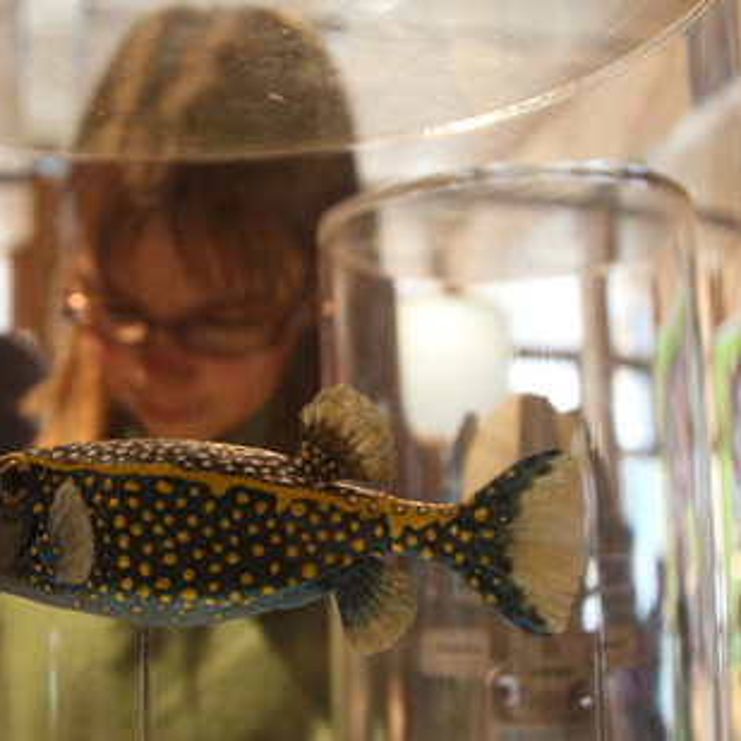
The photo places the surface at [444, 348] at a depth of 1064 millimeters.
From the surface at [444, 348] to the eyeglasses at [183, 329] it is 157 millimeters.
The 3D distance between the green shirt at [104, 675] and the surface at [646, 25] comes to 503 millimeters.
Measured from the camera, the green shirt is 1047 millimeters away.
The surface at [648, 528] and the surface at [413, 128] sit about 294 millimeters from each other.
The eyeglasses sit 1069 millimeters from the camera.
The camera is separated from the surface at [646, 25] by 1065 millimeters.
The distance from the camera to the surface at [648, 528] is 1048 millimeters.
